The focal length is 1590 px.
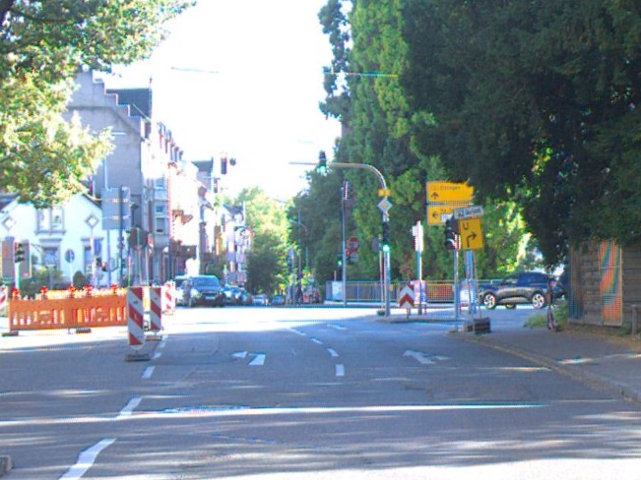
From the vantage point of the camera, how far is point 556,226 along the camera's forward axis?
3852 cm

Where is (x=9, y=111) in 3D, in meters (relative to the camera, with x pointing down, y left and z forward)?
(-3.72, 9.35, 50.08)

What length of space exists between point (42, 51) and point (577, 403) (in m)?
29.6

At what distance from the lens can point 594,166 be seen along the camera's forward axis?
33.1 m

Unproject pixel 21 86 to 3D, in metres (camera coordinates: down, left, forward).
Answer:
(-4.37, 8.81, 48.98)

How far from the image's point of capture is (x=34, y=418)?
17.6 m

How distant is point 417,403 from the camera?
701 inches

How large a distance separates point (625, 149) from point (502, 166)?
5530mm

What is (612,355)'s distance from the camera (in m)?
24.9

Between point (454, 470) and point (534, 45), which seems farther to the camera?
point (534, 45)

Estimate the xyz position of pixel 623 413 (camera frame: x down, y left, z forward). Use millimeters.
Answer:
(1723, -3138, 16266)

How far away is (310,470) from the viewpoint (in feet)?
39.9

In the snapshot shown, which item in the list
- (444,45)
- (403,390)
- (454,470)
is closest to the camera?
(454,470)

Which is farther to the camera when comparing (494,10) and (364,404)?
(494,10)

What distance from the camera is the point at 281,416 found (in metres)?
16.6

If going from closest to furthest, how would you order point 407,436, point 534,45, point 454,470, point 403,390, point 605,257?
point 454,470 < point 407,436 < point 403,390 < point 534,45 < point 605,257

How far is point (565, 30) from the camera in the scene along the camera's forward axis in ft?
89.0

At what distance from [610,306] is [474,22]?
6.44 m

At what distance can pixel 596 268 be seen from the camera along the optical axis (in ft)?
114

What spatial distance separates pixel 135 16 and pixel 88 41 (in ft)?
5.52

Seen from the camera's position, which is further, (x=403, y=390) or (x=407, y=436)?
(x=403, y=390)

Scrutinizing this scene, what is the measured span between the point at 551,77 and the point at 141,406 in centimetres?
1506

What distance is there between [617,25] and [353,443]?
14.4 meters
